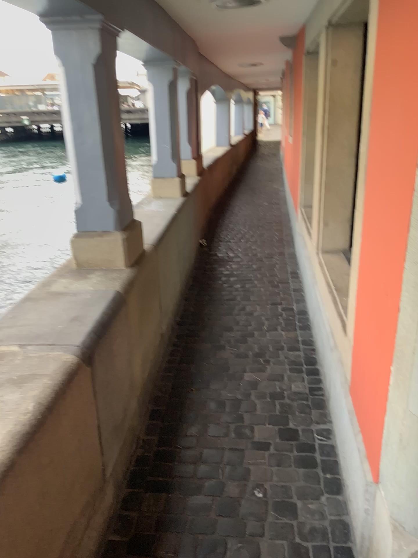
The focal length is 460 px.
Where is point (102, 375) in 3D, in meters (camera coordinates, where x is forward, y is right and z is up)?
(1.76, -0.40, -0.39)

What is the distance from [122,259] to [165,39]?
1725mm

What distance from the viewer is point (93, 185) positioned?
7.29ft

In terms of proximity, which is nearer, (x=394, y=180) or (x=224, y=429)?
(x=394, y=180)

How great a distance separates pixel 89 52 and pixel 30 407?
60.6 inches

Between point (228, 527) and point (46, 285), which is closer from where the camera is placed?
point (228, 527)

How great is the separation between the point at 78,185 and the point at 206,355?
1315 millimetres

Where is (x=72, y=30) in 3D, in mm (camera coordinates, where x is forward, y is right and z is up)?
(1983, -585, 1039)

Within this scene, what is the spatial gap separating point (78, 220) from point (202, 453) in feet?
4.12

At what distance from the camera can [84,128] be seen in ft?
6.97

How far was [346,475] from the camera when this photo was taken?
1722 mm

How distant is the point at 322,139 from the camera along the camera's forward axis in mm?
2977

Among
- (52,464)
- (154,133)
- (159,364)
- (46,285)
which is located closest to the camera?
(52,464)

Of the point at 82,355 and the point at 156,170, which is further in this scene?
the point at 156,170

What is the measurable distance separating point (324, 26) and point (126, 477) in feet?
8.90

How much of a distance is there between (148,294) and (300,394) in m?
0.99

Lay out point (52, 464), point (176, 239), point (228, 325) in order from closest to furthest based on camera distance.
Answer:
point (52, 464) < point (228, 325) < point (176, 239)

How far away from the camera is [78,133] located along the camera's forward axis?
7.02 feet

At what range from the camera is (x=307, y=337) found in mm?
3061

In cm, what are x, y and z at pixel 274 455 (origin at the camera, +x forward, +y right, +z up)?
(205, 29, -81)

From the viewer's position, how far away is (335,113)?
9.30 ft

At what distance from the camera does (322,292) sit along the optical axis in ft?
8.88

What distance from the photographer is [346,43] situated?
2648mm
